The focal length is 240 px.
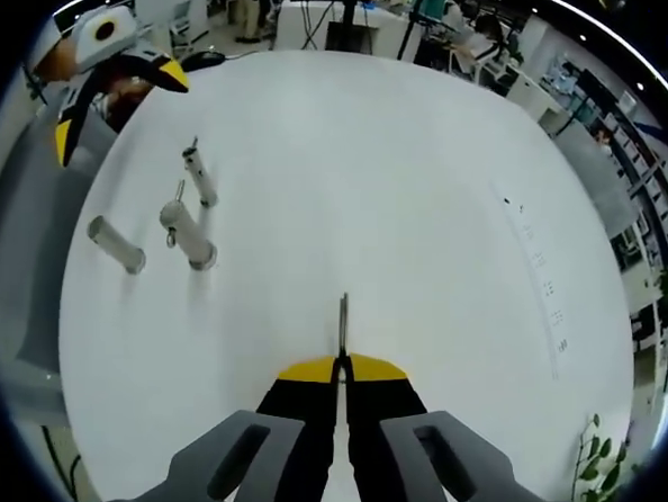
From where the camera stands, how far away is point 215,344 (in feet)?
0.495

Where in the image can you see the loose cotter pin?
[343,320]

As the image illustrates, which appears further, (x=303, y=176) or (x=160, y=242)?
(x=303, y=176)

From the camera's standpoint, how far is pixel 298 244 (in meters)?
0.196

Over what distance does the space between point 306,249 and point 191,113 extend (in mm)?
286

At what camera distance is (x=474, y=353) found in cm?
17.4

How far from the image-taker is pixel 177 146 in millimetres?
230

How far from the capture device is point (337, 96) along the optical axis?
0.316 meters

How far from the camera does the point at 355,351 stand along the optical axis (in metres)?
0.165

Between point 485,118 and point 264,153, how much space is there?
0.483 metres

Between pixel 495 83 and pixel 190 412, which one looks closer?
pixel 190 412

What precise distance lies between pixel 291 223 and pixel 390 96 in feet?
1.025

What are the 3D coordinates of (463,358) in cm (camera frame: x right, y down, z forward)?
(11.3, 9.4, 17.1)

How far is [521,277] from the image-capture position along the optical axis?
0.718 ft

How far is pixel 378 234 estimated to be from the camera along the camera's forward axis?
0.695 feet

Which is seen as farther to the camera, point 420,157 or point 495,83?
point 495,83

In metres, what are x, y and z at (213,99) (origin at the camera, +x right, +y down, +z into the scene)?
(-0.190, -0.237, 0.283)

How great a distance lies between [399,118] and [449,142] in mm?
84
